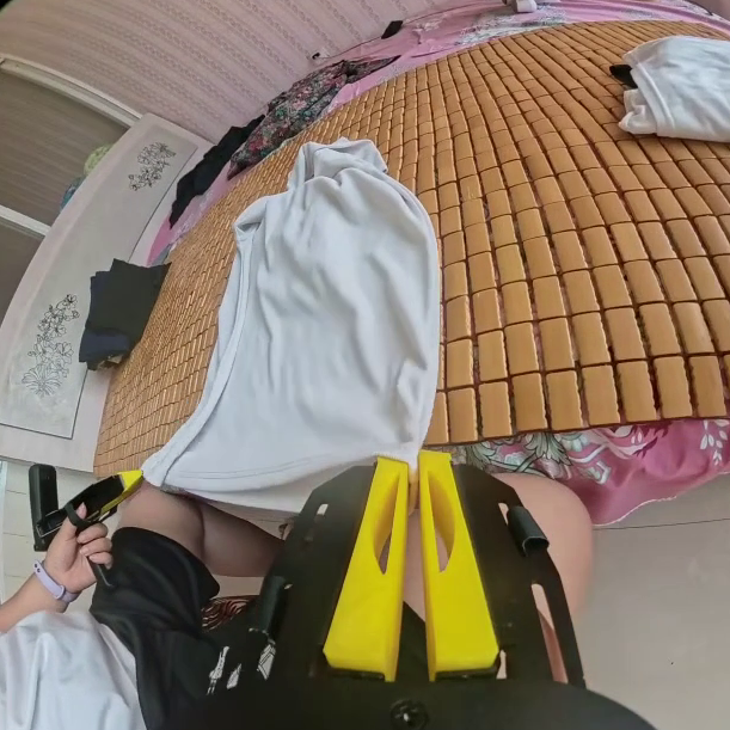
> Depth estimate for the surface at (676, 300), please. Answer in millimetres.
159 mm
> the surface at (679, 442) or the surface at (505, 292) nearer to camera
the surface at (679, 442)
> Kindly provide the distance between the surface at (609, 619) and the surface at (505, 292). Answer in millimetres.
612 mm
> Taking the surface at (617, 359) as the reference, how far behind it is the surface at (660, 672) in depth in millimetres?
92 mm
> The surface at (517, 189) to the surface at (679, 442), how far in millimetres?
247 mm
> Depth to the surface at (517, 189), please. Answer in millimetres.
272 mm
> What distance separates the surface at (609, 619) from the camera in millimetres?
372 mm
